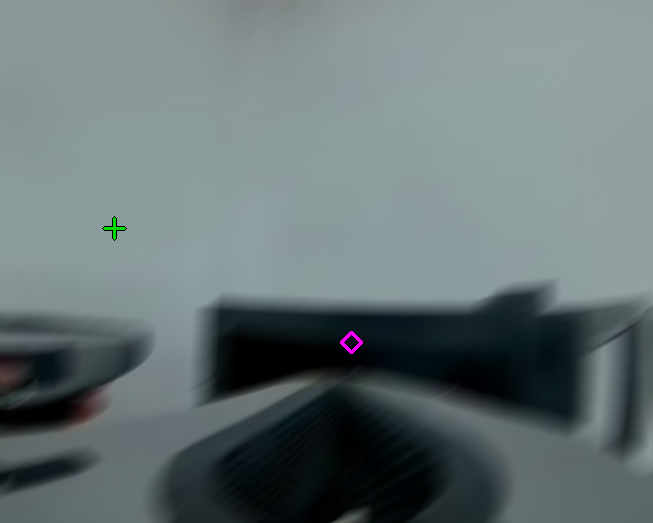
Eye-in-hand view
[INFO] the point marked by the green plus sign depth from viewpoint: 610 millimeters
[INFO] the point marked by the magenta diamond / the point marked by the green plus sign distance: 662 millimeters
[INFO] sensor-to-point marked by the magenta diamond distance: 289 millimeters
